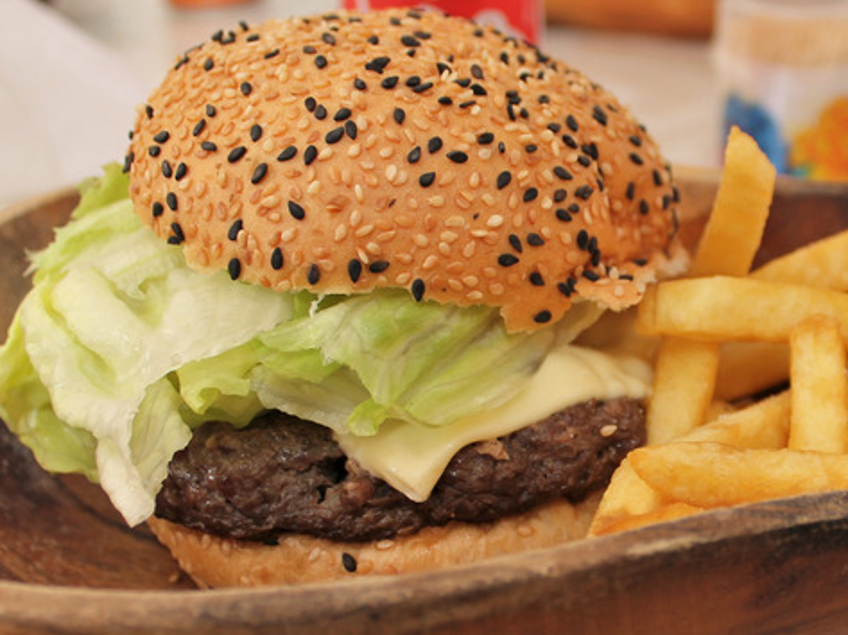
I'm about to grab the hamburger. How wide is it, in inches?

4.5

Please tell me the depth of the hamburger as seen from the camera. Give it in inches.

11.8

How far do you reckon the french fry seen at column 802, row 472 is from the top bun seen at column 402, row 165, in inches?

3.8

Find the distance between the grilled beef patty and the camera. Give it in inches.

11.9

real length of the grilled beef patty, in inches?

3.8

How long is the top bun seen at column 402, row 165 in actual size, in inches?

4.3

Give an estimate of the distance between the bottom bun seen at column 368, row 555 and the hamburger seen at column 348, row 300. Give it in inches.

2.0

